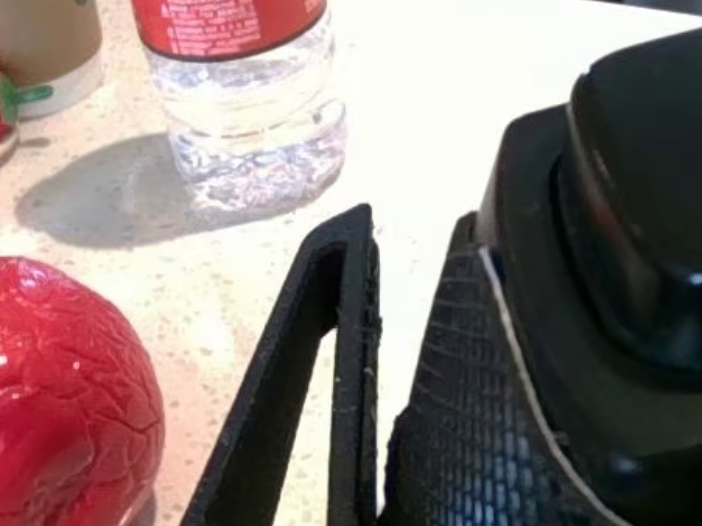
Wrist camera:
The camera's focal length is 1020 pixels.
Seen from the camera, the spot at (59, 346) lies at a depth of 0.230 m.
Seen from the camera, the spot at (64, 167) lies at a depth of 0.399 m.
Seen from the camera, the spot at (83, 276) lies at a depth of 0.352 m.
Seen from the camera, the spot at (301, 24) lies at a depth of 0.329 m.
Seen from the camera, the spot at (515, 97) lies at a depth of 0.407 m.
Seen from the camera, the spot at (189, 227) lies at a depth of 0.366 m.
